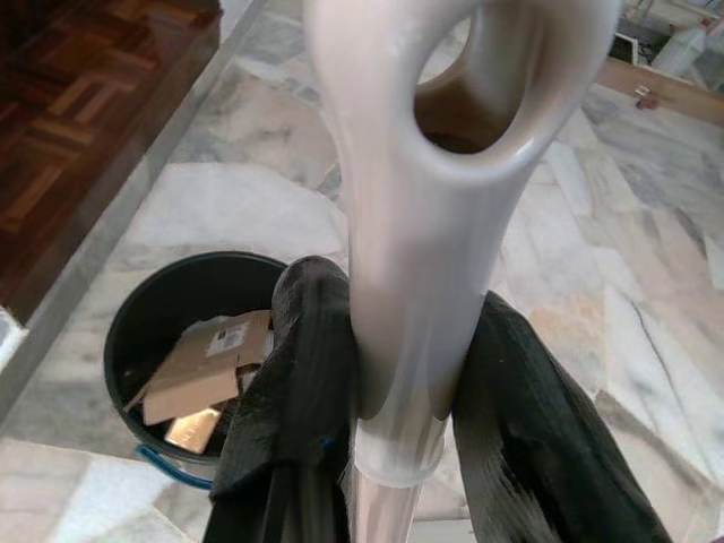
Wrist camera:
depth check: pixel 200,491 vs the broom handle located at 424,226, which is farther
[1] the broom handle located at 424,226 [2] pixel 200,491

[2] pixel 200,491

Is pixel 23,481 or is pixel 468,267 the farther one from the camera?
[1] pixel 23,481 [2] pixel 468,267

[1] pixel 23,481

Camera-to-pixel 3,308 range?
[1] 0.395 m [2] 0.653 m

[2] 0.653 m

